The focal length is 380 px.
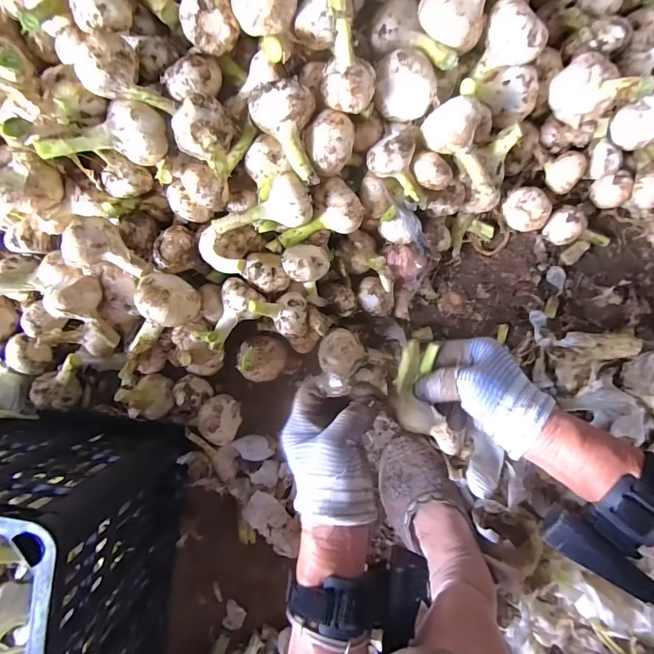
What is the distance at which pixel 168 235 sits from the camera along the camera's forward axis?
418mm

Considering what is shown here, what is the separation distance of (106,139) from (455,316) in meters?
0.429

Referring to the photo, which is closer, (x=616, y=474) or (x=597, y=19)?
(x=616, y=474)

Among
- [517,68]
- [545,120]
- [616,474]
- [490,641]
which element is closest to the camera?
[616,474]

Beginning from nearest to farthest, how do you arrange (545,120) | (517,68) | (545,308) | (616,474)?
1. (616,474)
2. (517,68)
3. (545,120)
4. (545,308)

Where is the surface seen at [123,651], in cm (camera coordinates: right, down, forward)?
(-21.7, 34.7, 42.5)

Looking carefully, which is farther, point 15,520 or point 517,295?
point 517,295

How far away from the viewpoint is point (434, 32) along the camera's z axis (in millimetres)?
345

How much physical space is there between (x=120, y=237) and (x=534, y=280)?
0.501 m

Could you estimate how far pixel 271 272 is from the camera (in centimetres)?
41.8

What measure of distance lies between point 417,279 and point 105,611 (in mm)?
465

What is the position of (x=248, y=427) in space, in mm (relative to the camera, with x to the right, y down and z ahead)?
(-103, 130, 506)

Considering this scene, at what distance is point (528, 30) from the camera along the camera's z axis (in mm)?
332

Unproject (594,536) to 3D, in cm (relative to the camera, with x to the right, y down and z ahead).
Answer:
(19.6, 15.2, 27.7)

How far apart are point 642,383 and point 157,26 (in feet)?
2.173

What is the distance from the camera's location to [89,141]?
0.355 m

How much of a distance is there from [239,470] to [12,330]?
13.54 inches

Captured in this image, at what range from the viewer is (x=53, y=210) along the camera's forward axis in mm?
427

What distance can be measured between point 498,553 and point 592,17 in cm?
58.9

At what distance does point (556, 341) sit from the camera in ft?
1.517

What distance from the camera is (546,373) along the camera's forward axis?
464 mm

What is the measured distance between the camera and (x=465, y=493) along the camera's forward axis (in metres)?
0.451

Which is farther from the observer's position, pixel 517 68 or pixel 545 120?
pixel 545 120
